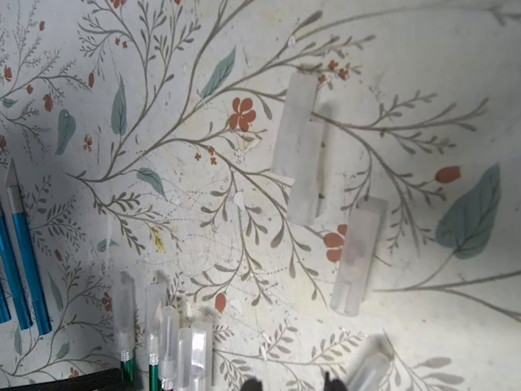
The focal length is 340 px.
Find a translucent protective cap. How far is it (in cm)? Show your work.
Position in the image: (123, 292)
Endpoints: (122, 271), (125, 352)
Span in pixels = √((125 - 122)² + (352 - 271)²) = 81 px
True span ≈ 5.3 cm
Depth = focal length · true span / span in pixels = 340 · 5.3 / 81 = 22.2 cm
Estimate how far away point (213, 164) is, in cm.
17.4
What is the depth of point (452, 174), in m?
0.122
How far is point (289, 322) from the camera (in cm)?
16.4
